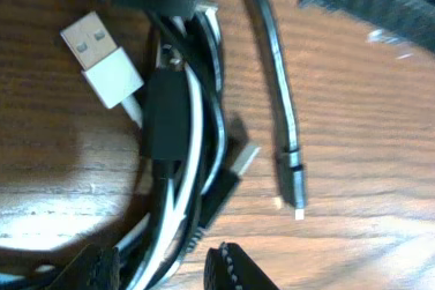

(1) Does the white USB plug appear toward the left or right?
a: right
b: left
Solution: b
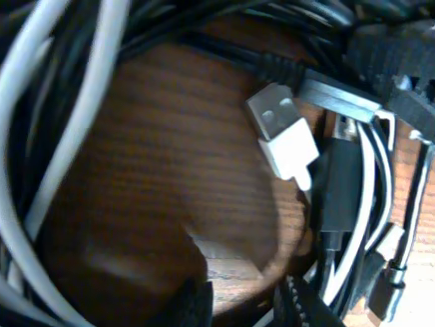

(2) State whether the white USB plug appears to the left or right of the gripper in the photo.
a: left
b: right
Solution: b
